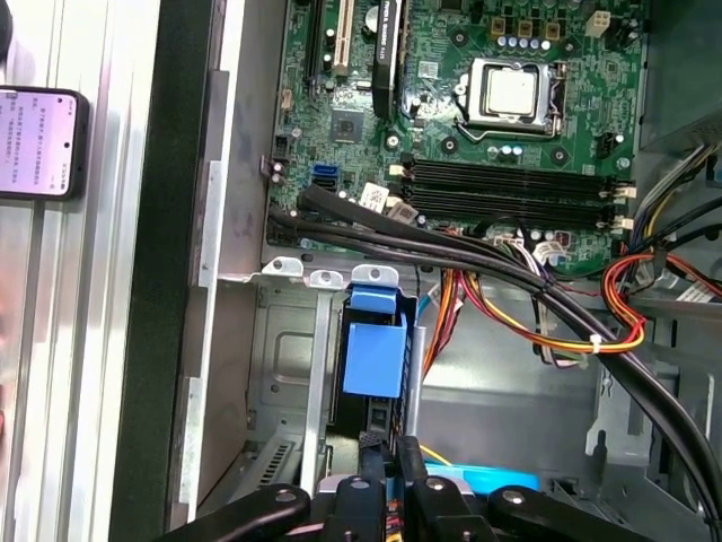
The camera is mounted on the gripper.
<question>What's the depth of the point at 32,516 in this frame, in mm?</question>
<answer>326mm</answer>
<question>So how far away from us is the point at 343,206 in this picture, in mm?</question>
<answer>238mm</answer>
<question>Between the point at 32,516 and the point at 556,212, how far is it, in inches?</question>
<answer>17.1in</answer>
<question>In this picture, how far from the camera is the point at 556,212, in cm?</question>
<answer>29.6cm</answer>
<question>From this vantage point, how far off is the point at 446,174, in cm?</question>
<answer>29.8cm</answer>
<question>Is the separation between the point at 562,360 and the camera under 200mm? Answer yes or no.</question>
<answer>no</answer>
